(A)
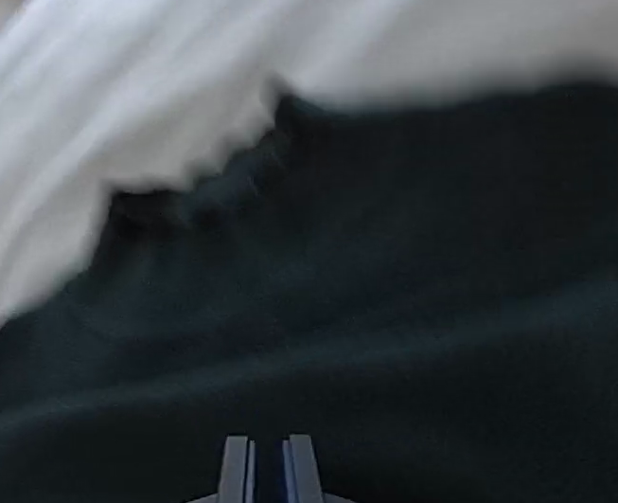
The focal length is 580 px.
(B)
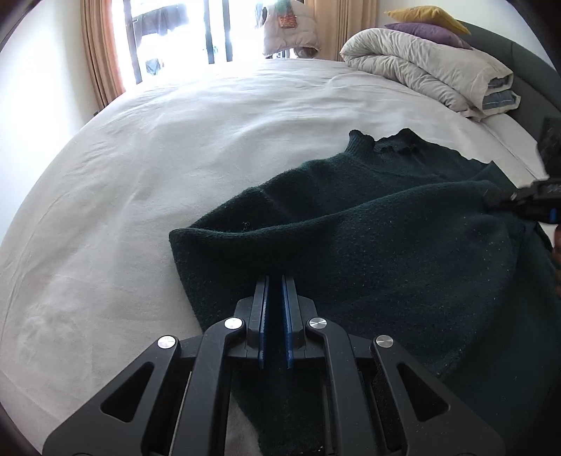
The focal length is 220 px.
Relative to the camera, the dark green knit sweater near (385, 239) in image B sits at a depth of 12.8 cm.
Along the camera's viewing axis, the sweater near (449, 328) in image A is 13.4 cm out.
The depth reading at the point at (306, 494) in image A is 9.3 cm.
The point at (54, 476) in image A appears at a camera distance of 15.9 cm.
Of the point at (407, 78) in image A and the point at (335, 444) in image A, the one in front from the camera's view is the point at (335, 444) in image A.
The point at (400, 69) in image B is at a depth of 69.2 cm.
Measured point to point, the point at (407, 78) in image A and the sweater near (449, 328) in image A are 10.2 cm apart.
